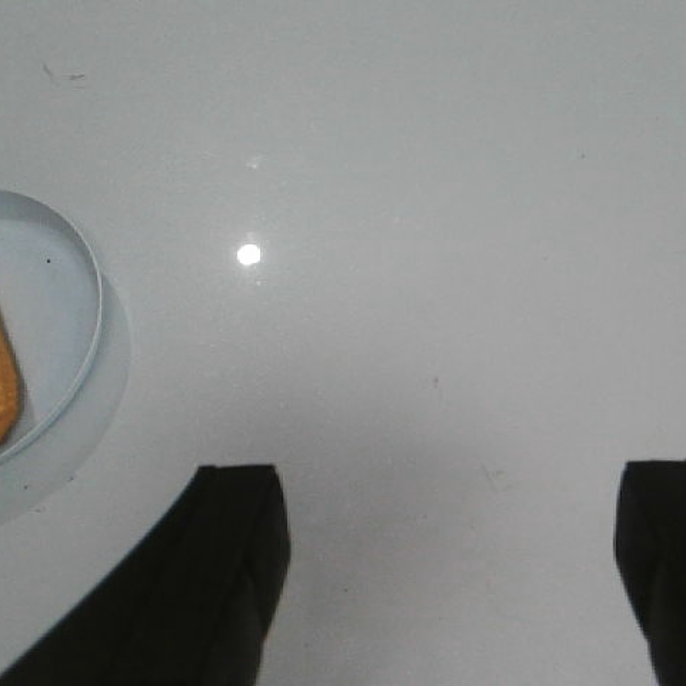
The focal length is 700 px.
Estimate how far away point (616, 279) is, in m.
0.429
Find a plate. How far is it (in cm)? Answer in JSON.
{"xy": [52, 306], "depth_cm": 41.4}
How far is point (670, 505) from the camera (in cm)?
10.0
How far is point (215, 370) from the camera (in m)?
0.400
